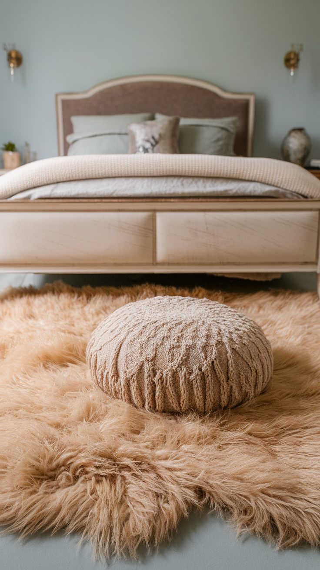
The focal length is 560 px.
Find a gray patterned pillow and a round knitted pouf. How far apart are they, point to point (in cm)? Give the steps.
Gray patterned pillow: at (155, 136), depth ≈ 404.6 cm
Round knitted pouf: at (181, 356), depth ≈ 184.9 cm
Difference across the image ≈ 131.7 cm
Depth difference = 404.6 − 184.9 = 219.7 cm
Straight-line distance = √(difference across the image² + depth difference²) = √(131.7² + 219.7²) = 256.2 cm
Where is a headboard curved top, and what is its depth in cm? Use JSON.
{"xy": [158, 102], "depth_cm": 466.4}
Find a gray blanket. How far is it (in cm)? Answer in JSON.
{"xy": [155, 187], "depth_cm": 279.9}
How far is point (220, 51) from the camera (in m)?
4.67
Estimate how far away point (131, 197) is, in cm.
281.3
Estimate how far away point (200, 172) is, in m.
2.82
